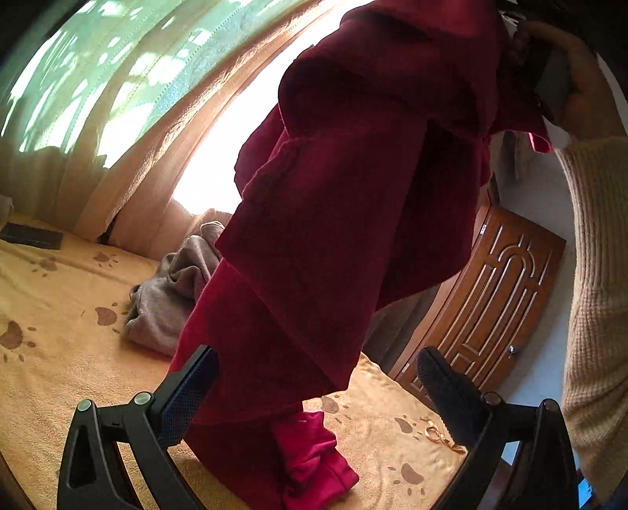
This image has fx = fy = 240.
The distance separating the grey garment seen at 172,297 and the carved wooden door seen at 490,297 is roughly 196.5 centimeters.
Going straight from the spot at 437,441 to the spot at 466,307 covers 160.2 centimeters.
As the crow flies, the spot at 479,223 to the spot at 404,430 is 195.6 centimeters.
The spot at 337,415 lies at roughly 32.2 centimeters from the camera.
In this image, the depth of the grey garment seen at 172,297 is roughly 29.3 centimeters.
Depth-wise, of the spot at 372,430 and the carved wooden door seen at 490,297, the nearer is the spot at 372,430.
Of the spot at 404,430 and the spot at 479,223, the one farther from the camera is the spot at 479,223.
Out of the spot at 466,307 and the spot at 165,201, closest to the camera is the spot at 165,201.
